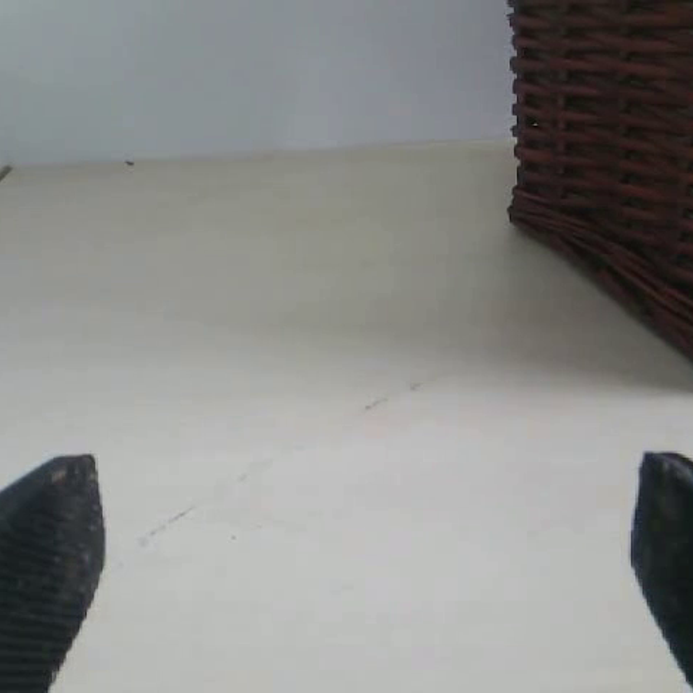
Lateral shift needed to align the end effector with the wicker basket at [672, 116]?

right: 16 cm

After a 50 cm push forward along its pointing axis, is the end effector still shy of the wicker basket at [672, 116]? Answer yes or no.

no

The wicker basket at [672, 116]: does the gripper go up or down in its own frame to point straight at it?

up

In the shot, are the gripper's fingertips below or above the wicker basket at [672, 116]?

below

